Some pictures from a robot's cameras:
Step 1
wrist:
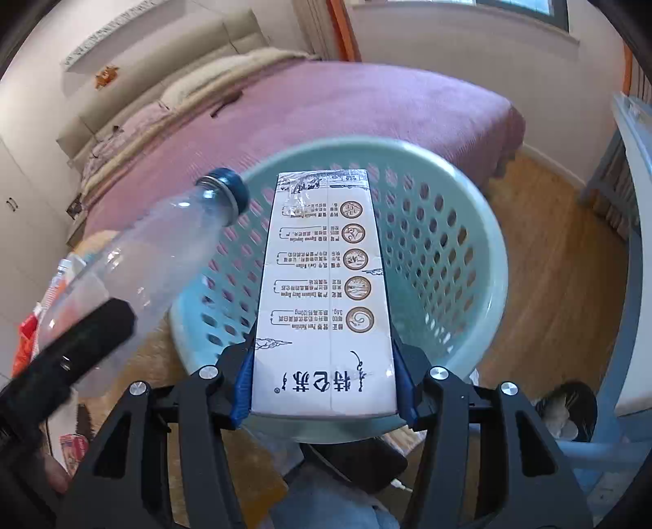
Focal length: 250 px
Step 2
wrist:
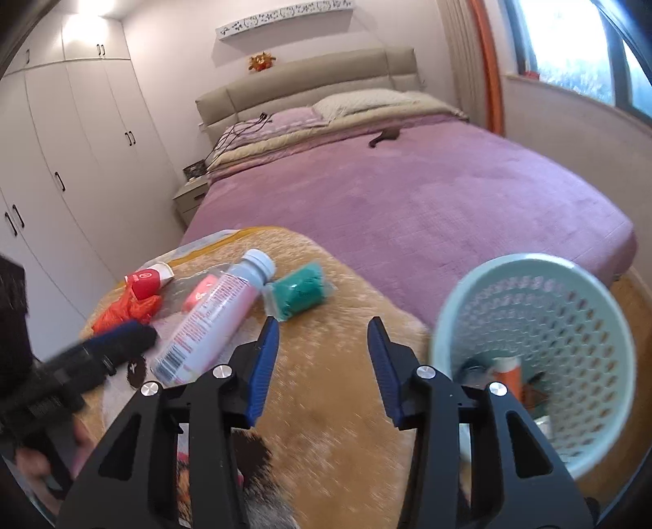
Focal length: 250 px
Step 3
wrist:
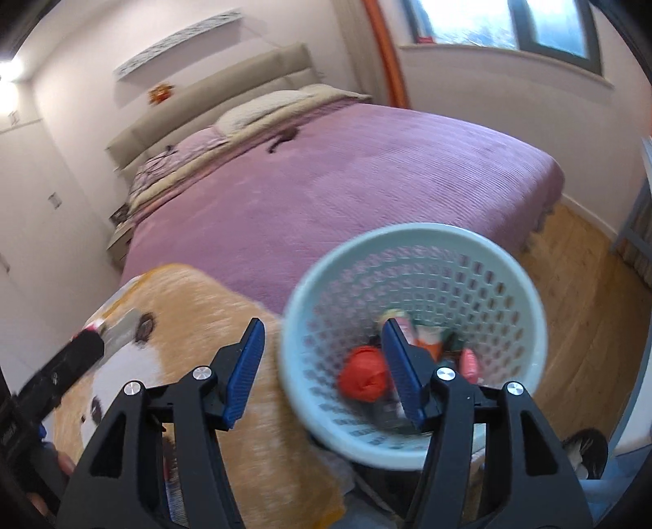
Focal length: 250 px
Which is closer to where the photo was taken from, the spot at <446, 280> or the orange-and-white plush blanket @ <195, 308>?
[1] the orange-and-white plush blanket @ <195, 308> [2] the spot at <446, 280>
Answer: 1
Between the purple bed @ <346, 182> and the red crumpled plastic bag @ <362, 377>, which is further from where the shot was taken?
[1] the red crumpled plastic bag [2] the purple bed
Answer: 2
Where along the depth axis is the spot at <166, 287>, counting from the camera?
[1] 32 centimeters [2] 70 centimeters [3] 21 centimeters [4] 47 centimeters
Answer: 1
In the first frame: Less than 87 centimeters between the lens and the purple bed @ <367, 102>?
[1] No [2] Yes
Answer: 2
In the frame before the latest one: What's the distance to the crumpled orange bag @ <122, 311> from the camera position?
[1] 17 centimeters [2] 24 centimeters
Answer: 2
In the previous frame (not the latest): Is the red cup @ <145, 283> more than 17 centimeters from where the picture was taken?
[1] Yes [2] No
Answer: 1
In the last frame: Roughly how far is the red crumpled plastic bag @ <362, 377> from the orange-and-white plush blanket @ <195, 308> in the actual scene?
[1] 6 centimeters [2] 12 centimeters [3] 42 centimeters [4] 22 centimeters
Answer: 4
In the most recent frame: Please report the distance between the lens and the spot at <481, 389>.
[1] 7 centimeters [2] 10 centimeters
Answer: 1
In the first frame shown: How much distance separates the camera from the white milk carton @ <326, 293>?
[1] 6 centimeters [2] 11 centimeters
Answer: 2
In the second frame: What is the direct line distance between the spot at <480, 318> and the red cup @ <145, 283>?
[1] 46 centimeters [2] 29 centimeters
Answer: 1
